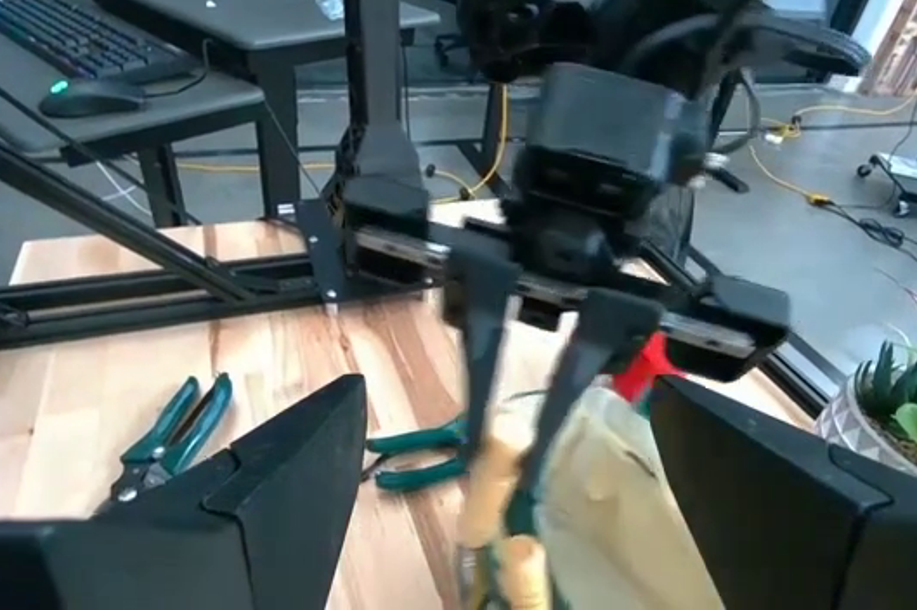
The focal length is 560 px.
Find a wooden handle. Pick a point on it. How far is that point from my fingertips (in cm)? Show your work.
Where the fingertips would meet: at (521, 394), depth ≈ 10.9 cm
Wooden handle: at (522, 577), depth ≈ 22.8 cm
Forward = object depth - fingertip depth = 22.8 - 10.9 = 11.9 cm
Right of the fingertips ≈ 1.2 cm
Down from the fingertips ≈ 9.5 cm
Straight-line distance = √(forward² + right² + down²) = √(11.9² + 1.2² + 9.5²) = 15.3 cm
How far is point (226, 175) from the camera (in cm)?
268.6
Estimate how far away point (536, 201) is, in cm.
22.5
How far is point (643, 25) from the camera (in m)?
0.227
